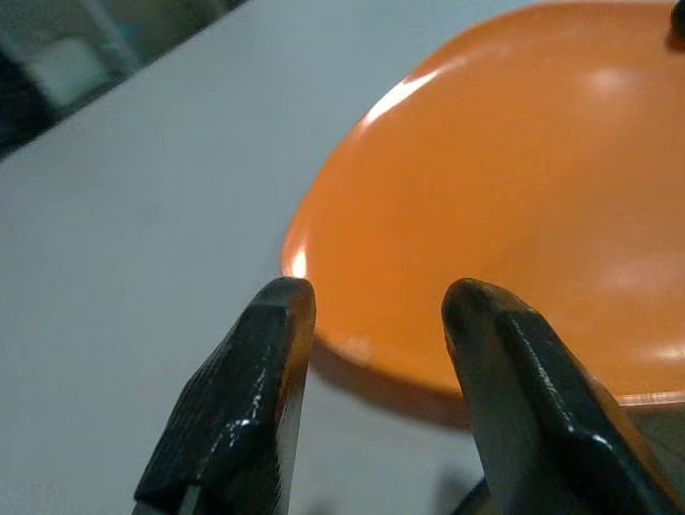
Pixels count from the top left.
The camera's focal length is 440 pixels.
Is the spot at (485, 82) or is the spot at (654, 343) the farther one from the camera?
spot at (485, 82)

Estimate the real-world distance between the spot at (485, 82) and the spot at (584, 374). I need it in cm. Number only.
22.4

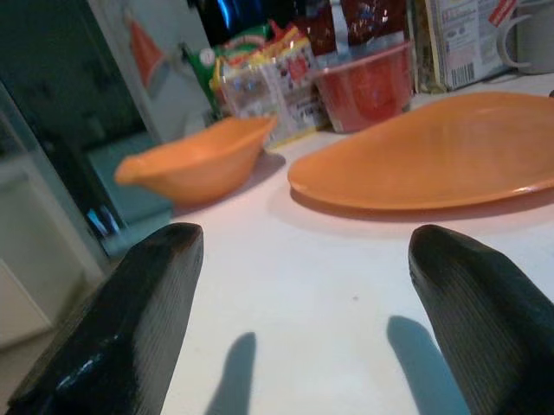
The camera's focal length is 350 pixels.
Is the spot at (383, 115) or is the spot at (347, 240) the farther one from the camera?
spot at (383, 115)

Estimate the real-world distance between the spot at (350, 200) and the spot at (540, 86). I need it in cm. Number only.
29.9

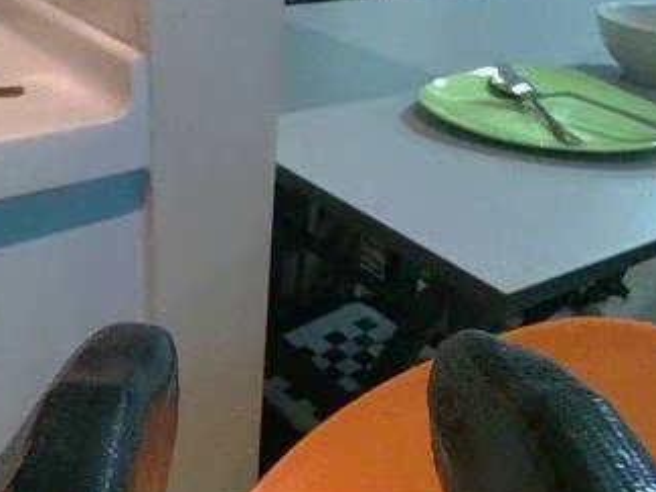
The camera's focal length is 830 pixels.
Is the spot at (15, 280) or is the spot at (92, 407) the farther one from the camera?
spot at (15, 280)

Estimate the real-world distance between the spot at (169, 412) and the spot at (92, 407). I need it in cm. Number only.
1.6

